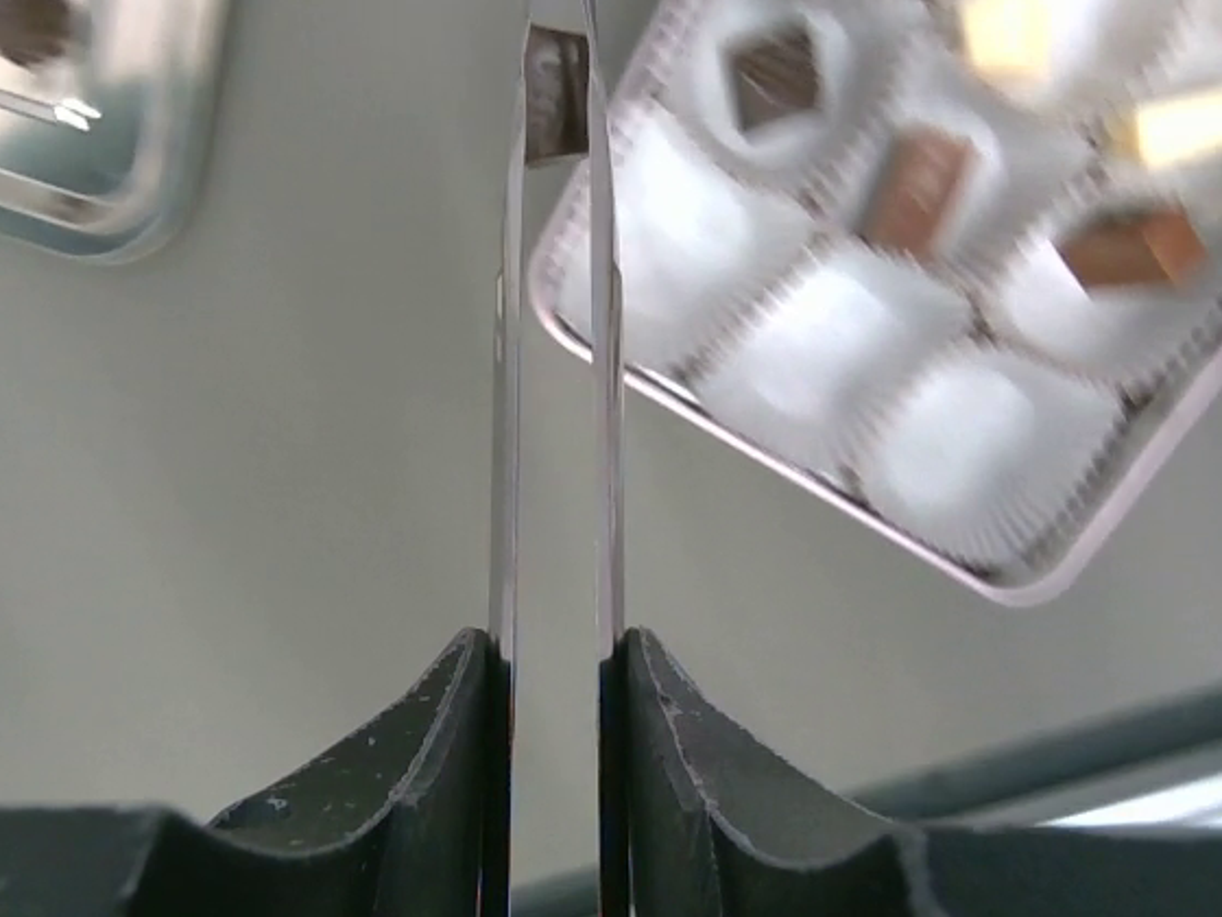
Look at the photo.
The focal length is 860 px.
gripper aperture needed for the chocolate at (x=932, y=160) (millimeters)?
About 22 millimeters across.
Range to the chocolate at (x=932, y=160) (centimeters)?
Around 25.5 centimeters.
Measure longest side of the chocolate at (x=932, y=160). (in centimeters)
Around 3.6 centimeters, longest side.
